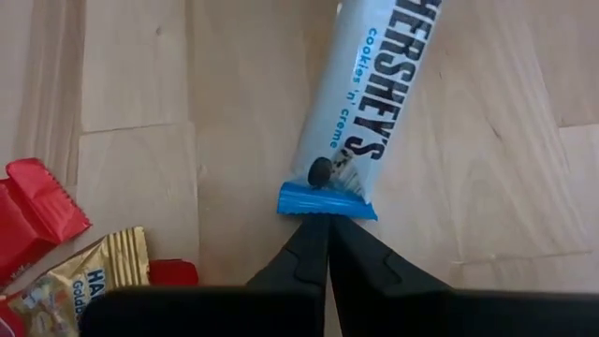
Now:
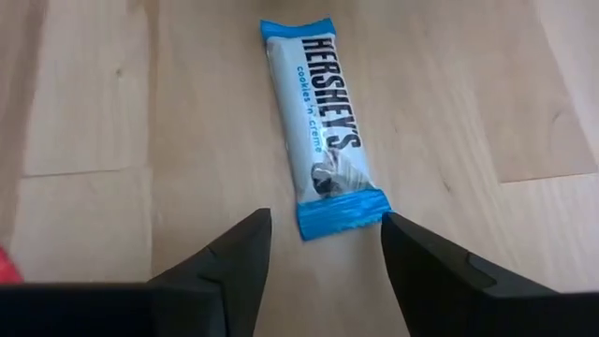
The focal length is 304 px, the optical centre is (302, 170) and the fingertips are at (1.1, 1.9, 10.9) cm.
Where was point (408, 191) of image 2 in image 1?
[452, 139]
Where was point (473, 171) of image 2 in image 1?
[526, 117]
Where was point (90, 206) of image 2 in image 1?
[141, 158]
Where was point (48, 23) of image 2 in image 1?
out of view
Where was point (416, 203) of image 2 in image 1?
[461, 152]
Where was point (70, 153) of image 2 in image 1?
[120, 110]
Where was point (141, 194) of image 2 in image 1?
[185, 147]
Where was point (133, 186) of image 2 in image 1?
[177, 140]
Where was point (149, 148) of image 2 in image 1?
[189, 103]
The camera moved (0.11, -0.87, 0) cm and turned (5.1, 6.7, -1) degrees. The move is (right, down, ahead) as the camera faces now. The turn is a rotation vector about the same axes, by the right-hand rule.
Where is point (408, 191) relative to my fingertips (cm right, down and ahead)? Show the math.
Match in image 1: (452, 139)
Lens distortion: small
Corrected for the turn = (452, 139) rotated by (-5.1, -6.7, 1) degrees = (410, 169)
Parallax in y = 169 - 191 = -22 px
Pixels from centre = 169 - 170 = -1 px
Depth = (focal length × move down - pixels from centre × move ahead) / parallax = (304 × (-0.87) - (-1) × 0) / (-22) = (-264.48 - 0) / (-22) = -264.48 / (-22) = 12.0 cm
Right of the camera = (x - centre x) × depth / focal length = (408 - 302) × 12.0 / 304 = 4.2 cm
Down from the camera = (y - centre y) × depth / focal length = (191 - 170) × 12.0 / 304 = 0.8 cm
From the fingertips = (right, down, depth) - fingertips = (4.2, 0.8, 12.0) - (1.1, 1.9, 10.9) = (3.1, -1.1, 1.1) cm
Between the fingers? maybe
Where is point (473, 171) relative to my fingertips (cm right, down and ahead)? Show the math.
Match in image 1: (526, 117)
Lens distortion: small, but the point shifts too little to triangulate reliably
Depth by eye ≈ 12.7 cm
Right of the camera = (x - centre x) × depth / focal length = (473 - 302) × 12.7 / 304 = 7.1 cm
Down from the camera = (y - centre y) × depth / focal length = (171 - 170) × 12.7 / 304 = 0.0 cm
From the fingertips = (right, down, depth) - fingertips = (7.1, 0.0, 12.7) - (1.1, 1.9, 10.9) = (6.0, -1.9, 1.8) cm
Between the fingers? no
